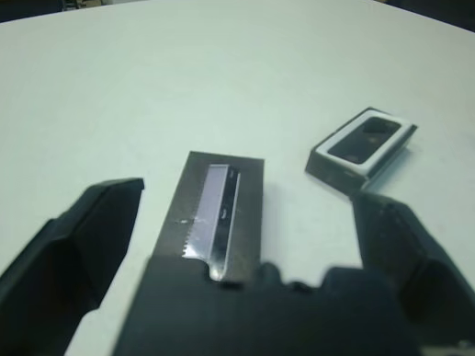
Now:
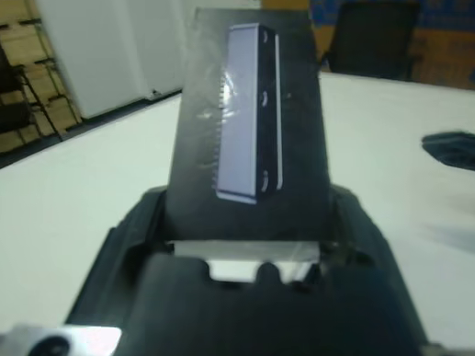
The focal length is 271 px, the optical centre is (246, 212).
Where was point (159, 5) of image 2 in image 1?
out of view
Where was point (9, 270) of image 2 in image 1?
[32, 89]
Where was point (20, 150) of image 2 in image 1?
hidden
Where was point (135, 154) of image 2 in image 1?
[173, 26]
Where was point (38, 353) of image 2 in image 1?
on the gripper
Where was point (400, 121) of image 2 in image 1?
[466, 56]
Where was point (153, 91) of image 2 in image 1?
hidden
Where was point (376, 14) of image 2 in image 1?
out of view
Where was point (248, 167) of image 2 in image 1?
out of view
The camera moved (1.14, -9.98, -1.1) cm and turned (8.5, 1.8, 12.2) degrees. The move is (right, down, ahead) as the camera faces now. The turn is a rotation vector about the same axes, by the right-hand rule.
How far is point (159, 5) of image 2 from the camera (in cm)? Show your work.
Match in image 1: out of view, so can't triangulate
Depth ≈ 253.2 cm
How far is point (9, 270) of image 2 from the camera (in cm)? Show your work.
Match in image 1: (32, 89)
Lens distortion: small
Without the rotation = (32, 89) rotated by (-8.5, -1.8, -12.2) degrees = (11, 179)
Parallax in y = 179 - 270 = -91 px
Pixels from centre = 179 - 212 = -33 px
Depth = (focal length · move down - pixels from centre · move ahead) / parallax = (271 · (-9.98) - (-33) · (-1.1)) / (-91) = (-2704.58 - 36.3) / (-91) = -2740.88 / (-91) = 30.1 cm
